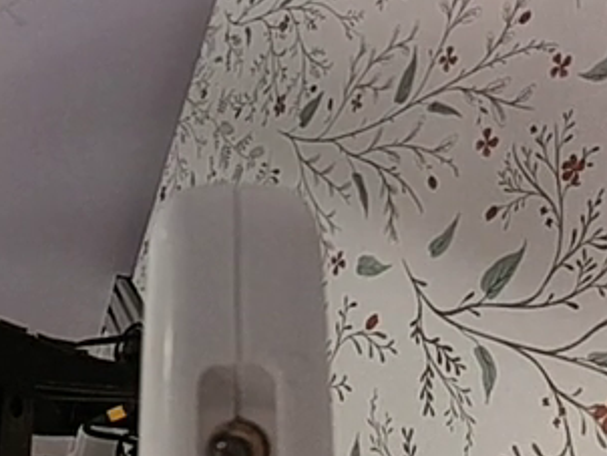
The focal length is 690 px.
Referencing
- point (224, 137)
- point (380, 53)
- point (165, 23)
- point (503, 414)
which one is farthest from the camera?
point (165, 23)

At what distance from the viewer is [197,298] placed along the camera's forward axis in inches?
2.28

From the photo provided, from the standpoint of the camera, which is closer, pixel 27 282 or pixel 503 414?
pixel 503 414

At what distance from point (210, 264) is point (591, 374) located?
0.237 meters

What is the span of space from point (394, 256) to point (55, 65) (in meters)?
0.503

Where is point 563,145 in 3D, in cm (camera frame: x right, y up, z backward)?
(11.5, 3.3, -28.6)

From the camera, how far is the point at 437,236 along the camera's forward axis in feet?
1.150

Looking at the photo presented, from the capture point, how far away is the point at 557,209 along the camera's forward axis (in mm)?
284

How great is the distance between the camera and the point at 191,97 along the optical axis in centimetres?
71.8

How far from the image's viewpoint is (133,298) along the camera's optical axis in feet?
2.480

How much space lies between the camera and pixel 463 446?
305 millimetres

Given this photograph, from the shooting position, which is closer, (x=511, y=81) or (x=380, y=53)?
(x=511, y=81)

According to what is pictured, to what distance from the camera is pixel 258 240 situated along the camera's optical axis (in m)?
0.061

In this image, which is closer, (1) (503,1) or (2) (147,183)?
(1) (503,1)

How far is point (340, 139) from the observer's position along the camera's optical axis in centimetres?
44.7

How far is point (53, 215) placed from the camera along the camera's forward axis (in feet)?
2.495

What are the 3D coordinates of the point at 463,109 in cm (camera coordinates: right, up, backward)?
(8.4, 6.0, -34.8)

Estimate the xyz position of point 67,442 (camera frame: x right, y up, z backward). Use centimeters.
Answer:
(-30.7, -29.6, -85.8)

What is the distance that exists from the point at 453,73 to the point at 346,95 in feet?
0.345

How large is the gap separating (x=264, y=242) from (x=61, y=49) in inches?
28.50

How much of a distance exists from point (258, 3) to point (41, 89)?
10.78 inches

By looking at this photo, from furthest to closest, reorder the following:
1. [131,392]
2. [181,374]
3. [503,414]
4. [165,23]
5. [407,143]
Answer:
[165,23] → [407,143] → [503,414] → [131,392] → [181,374]

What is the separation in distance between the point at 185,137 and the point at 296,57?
0.728 ft
